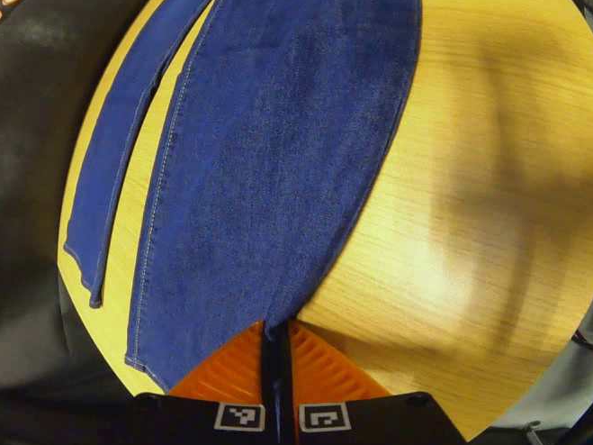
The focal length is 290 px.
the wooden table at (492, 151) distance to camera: 9.8 cm
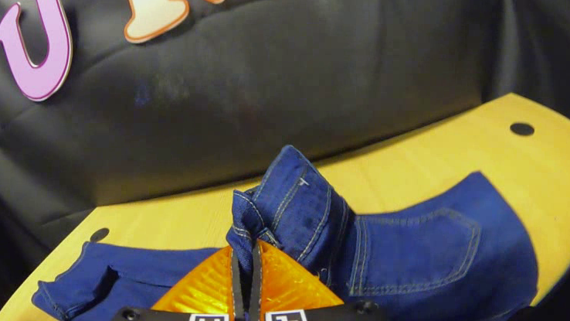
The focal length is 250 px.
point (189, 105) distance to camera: 39.1 cm
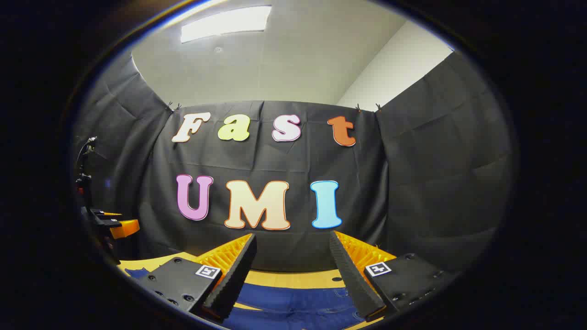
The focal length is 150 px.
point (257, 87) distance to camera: 161.2 cm
